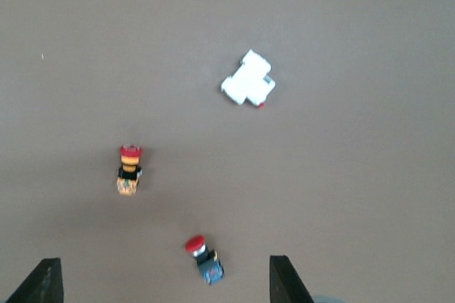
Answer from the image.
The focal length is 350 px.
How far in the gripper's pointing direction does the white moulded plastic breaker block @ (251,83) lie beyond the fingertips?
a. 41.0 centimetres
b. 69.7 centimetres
a.
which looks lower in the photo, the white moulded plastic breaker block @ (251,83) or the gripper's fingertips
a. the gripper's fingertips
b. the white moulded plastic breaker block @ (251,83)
a.
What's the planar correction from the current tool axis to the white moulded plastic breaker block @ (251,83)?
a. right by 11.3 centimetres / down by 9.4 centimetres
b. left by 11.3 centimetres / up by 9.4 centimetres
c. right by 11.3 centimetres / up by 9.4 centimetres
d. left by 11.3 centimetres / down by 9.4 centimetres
c.
